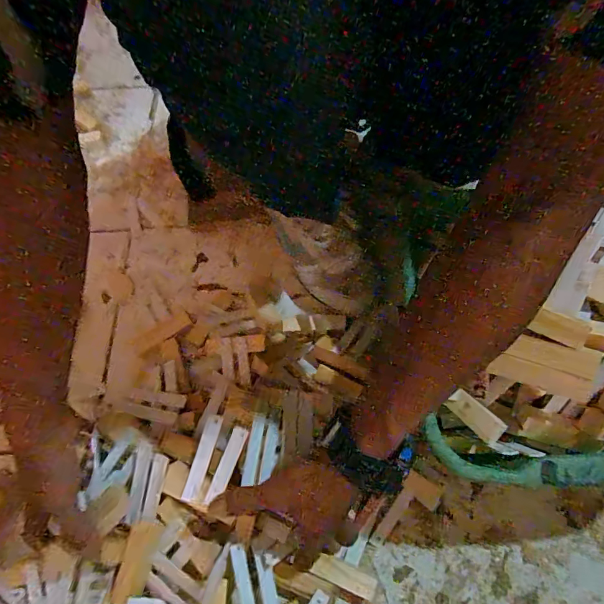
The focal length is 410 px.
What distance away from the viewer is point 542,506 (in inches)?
16.37

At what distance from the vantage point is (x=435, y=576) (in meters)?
0.395

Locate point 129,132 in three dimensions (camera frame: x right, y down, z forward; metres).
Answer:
(-0.268, -0.264, 0.680)

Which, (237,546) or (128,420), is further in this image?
(128,420)

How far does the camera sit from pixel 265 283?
529 mm

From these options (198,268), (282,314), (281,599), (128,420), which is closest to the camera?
(281,599)

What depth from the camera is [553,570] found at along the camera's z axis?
0.390 metres

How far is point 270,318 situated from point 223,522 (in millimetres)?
226

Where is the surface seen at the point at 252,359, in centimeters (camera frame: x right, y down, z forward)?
(-5.7, 6.8, 48.3)

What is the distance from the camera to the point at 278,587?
0.381 m

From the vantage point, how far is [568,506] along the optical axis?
1.358 ft

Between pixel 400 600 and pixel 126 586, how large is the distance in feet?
0.856

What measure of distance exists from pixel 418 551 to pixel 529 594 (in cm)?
11.4

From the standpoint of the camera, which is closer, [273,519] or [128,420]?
[273,519]

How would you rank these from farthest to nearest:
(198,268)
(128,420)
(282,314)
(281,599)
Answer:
(198,268), (282,314), (128,420), (281,599)

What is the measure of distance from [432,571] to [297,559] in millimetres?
139

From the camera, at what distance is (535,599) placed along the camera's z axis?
0.377m

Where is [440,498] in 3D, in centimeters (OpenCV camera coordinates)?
(14.8, 21.0, 41.8)

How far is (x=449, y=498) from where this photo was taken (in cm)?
41.7

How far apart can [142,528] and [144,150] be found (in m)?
0.537

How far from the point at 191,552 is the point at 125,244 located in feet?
1.335

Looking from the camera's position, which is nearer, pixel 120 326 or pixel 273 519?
pixel 273 519

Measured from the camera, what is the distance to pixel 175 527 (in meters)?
0.382
